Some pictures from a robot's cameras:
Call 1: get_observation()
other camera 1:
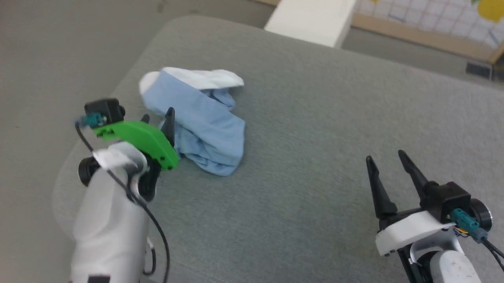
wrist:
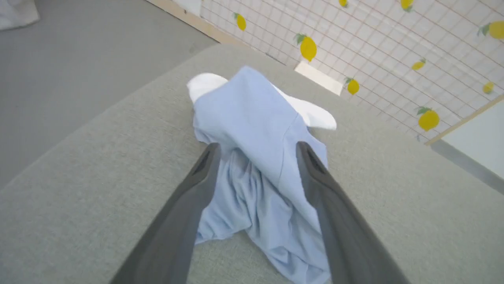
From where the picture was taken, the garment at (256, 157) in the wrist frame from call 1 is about 14.6 cm away.
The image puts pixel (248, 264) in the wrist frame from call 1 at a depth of 17.9 cm.
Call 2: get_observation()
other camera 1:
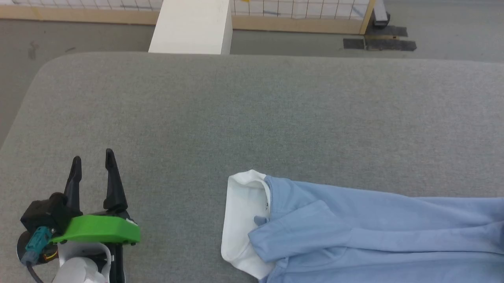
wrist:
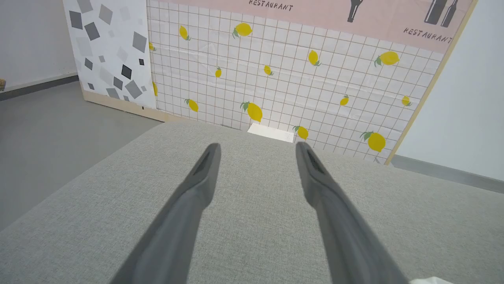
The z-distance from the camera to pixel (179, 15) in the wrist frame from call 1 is 102.8 cm.
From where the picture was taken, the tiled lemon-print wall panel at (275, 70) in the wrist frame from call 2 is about 85.0 cm away.
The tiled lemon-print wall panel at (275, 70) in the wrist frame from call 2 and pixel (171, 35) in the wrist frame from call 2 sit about 51.2 cm from each other.
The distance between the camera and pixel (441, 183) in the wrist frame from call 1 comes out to 31.5 cm.
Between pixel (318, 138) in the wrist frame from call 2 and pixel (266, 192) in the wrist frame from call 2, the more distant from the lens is pixel (318, 138) in the wrist frame from call 2.
